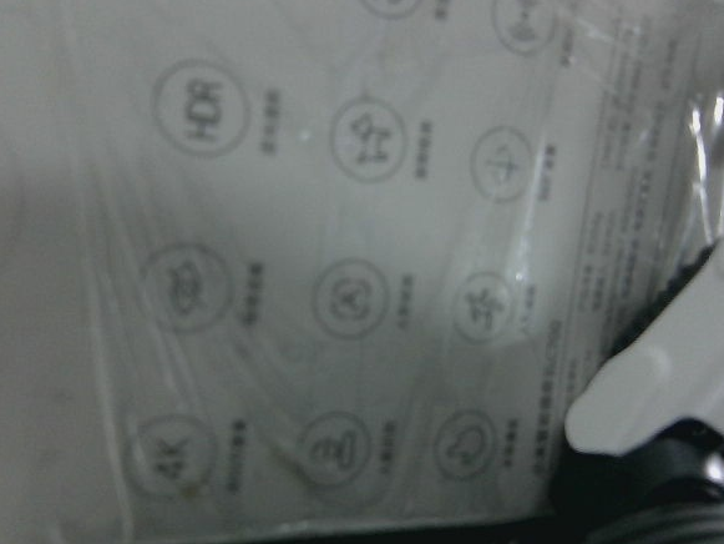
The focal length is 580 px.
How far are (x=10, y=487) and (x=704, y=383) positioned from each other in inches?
10.00

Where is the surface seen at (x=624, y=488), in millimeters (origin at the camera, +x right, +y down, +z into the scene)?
(87, 72, 188)

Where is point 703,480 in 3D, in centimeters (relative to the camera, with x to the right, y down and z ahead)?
(10.8, 6.6, 17.9)

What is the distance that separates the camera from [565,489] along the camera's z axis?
210mm

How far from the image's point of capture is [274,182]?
23.3cm

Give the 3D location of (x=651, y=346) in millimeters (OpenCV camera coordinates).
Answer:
(110, 28, 217)

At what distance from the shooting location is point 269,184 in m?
0.233

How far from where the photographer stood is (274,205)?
9.19 inches

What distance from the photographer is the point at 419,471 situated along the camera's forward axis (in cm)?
23.6

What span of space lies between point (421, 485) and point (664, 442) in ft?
0.306

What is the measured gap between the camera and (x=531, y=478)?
22.9 centimetres

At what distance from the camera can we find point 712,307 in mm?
211

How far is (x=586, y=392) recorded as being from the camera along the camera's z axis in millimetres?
225

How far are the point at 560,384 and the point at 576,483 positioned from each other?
4.1cm

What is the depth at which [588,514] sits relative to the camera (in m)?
0.192

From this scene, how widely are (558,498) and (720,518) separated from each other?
66 mm

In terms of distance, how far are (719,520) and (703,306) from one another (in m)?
0.088
